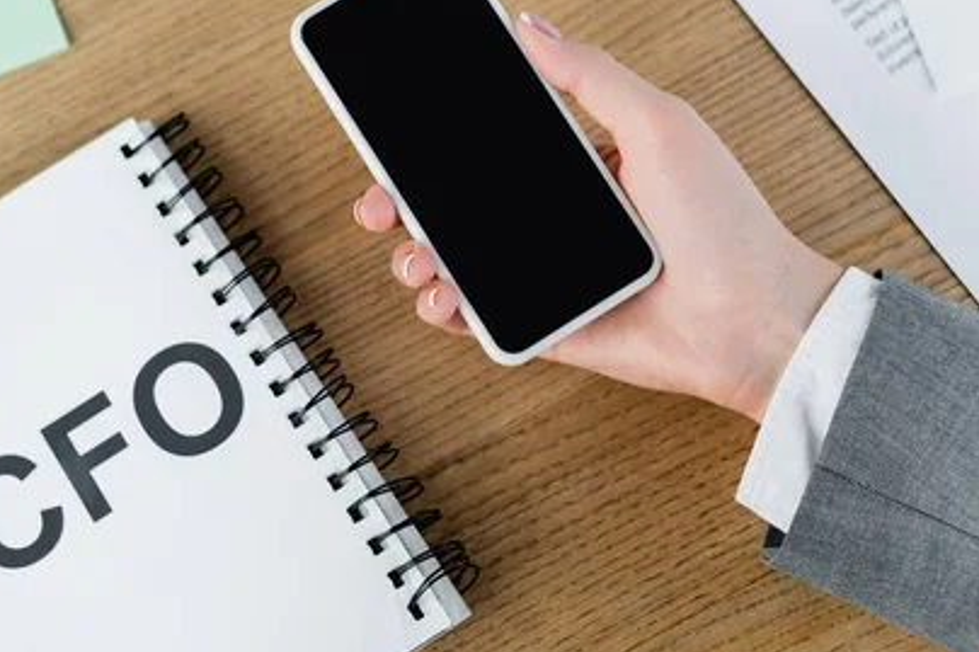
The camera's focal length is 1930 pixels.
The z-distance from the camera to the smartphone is 66.5 centimetres.
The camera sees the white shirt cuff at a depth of 67.4 centimetres.
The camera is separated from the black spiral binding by 70.0 centimetres.
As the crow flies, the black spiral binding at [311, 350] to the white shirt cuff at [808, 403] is 17.7 centimetres.
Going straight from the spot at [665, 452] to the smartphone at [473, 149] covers 13.1 centimetres.
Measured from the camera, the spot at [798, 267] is 67.7 centimetres away.
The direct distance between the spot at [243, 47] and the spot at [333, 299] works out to 9.9 centimetres.
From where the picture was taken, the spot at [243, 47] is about 71.3 centimetres away.
